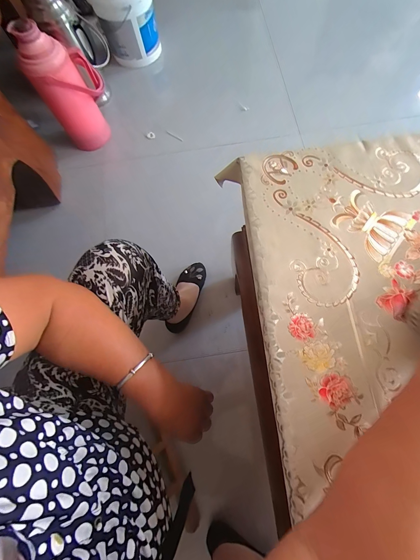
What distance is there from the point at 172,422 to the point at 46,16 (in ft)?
4.351

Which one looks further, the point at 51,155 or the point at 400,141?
the point at 51,155

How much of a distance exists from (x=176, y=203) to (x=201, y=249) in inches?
9.00

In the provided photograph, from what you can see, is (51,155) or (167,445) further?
(51,155)

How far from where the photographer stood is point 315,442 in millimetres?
256

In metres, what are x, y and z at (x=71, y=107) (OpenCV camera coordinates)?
(-0.481, -0.604, 0.910)

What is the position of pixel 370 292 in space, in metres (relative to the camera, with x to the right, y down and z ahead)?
(0.191, 0.015, 0.293)

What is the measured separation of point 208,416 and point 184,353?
0.371 metres

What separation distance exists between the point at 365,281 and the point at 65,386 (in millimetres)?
433

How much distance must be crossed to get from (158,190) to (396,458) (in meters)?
1.034

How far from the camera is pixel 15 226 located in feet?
3.251

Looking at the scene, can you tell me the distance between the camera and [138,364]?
346 mm

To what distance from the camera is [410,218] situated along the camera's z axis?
0.316 m

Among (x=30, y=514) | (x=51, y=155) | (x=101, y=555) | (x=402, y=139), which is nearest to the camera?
(x=30, y=514)

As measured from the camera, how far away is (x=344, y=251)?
31.2 centimetres

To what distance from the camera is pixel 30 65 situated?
78.2 cm

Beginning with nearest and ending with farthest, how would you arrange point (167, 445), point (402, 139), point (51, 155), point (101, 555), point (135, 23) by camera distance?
point (101, 555) < point (402, 139) < point (167, 445) < point (51, 155) < point (135, 23)

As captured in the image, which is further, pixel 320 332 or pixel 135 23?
pixel 135 23

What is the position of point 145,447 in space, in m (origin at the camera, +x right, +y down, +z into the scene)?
(-0.100, 0.262, 0.405)

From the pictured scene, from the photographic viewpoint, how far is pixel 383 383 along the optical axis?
264 mm

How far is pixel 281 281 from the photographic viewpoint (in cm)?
30.6

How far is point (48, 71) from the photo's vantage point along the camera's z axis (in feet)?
2.549

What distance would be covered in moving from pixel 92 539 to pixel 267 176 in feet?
1.436
